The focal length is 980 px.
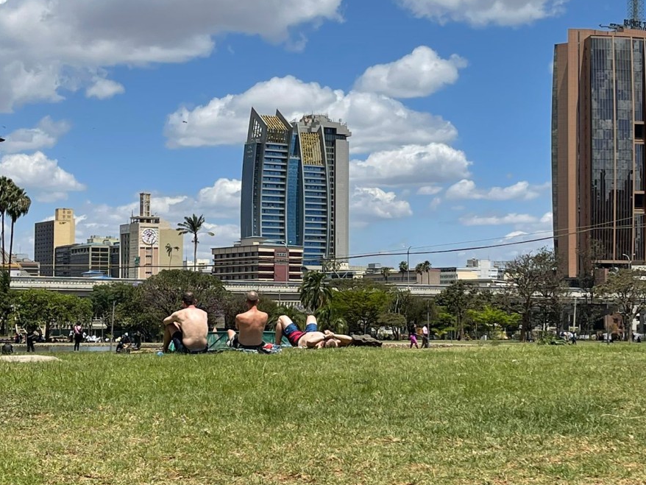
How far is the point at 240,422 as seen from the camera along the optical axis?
1370 cm

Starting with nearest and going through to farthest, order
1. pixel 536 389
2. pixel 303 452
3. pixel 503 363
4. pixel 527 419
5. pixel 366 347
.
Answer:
pixel 303 452 → pixel 527 419 → pixel 536 389 → pixel 503 363 → pixel 366 347

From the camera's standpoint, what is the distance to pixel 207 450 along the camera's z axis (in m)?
11.9

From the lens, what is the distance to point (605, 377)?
19495 millimetres

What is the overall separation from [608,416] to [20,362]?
13554 millimetres

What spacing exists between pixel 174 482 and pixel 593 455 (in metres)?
4.95

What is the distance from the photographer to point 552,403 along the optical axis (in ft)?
50.7

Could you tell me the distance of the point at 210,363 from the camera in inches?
855

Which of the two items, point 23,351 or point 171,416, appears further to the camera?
point 23,351

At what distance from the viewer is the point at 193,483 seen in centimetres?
1032

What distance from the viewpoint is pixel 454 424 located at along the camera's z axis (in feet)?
44.8

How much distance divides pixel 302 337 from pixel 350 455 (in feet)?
72.6

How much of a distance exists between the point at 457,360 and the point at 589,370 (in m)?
4.34

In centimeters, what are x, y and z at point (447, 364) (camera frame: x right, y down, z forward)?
(294, 288, 2316)

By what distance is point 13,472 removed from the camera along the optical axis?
1064cm

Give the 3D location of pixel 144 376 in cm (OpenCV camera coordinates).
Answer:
(-340, 255, 1883)

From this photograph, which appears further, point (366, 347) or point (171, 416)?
point (366, 347)

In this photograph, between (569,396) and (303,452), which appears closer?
(303,452)

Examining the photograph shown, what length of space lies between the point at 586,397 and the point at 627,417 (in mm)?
1896

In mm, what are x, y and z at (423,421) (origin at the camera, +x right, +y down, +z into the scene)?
(1420, 2528, 13893)

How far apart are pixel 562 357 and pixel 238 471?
1743 cm

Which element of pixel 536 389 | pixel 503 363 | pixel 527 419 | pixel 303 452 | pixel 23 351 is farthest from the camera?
pixel 23 351

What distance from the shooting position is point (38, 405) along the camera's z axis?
593 inches
